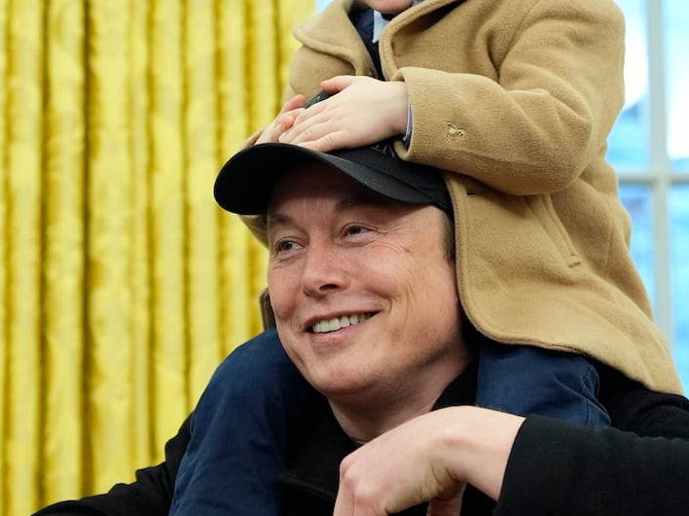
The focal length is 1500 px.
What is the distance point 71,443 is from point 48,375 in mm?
134

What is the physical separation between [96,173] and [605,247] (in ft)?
4.44

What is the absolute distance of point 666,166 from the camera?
10.7 ft

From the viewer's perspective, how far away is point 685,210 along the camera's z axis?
3.27m

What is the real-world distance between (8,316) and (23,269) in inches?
3.5

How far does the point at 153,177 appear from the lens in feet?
9.10

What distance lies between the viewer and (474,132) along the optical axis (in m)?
1.42

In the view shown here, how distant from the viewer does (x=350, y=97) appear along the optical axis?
1.46 metres

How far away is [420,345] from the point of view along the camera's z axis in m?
1.48

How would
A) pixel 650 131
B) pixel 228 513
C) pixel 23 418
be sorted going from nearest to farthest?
pixel 228 513 → pixel 23 418 → pixel 650 131

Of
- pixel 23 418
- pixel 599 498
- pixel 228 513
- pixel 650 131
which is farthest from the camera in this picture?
pixel 650 131

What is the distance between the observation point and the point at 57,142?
274cm

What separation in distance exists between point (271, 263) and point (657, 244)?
1829 millimetres

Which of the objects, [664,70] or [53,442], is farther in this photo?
[664,70]

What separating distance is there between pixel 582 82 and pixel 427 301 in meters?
0.28

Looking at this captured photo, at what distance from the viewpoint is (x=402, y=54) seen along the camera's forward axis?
163 centimetres

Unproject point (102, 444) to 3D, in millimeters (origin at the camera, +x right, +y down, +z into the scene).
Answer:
(-431, 333, 2647)

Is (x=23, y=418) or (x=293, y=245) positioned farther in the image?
(x=23, y=418)

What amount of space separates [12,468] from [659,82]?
5.33ft

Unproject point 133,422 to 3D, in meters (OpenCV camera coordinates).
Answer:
(-0.38, 0.30, 2.67)

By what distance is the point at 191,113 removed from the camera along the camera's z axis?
2.80 m

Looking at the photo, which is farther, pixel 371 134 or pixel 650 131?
pixel 650 131

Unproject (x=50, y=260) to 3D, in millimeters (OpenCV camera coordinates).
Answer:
(-534, 5, 2704)
